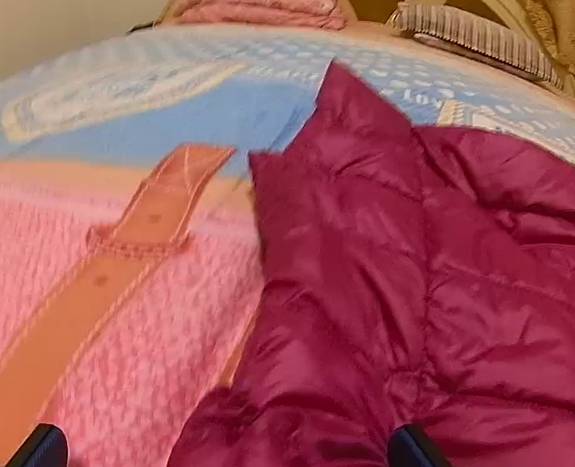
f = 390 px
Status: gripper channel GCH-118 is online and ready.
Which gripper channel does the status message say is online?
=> Gripper channel GCH-118
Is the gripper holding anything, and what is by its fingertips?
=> The gripper's fingers are wide open and not clearly holding anything, with the maroon garment by the right fingertip.
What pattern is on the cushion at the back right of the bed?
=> The cushion has a pattern of narrow light and dark stripes.
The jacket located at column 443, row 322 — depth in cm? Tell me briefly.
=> Looks like 12.9 cm.
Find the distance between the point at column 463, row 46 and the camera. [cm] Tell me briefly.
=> Roughly 111.1 cm.
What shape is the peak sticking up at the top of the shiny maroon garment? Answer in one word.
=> Triangular
